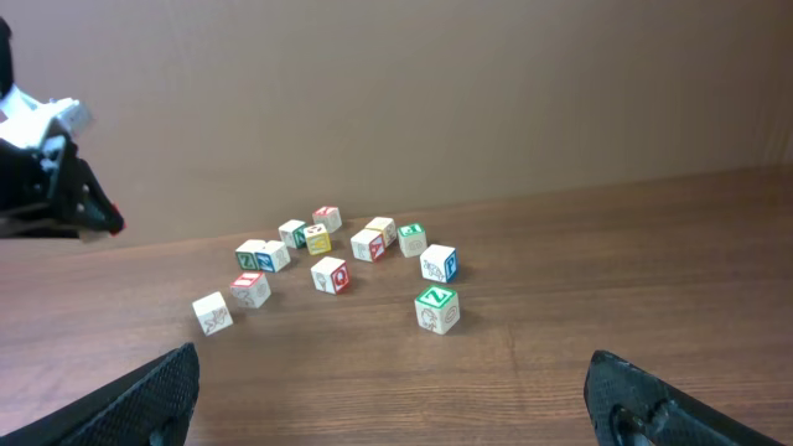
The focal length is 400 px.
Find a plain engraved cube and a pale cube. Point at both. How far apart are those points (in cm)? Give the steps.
Plain engraved cube: pixel (436, 301), depth ~ 37.2 cm
Pale cube: pixel (328, 271), depth ~ 45.6 cm
Offset across the image ~ 11.4 cm
Depth offset = 45.6 - 37.2 = 8.4 cm
Straight-line distance = sqrt(offset across the image**2 + depth offset**2) = sqrt(11.4**2 + 8.4**2) = 14.2 cm
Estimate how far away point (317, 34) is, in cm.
53.5
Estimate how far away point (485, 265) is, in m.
0.466
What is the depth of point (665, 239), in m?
0.453
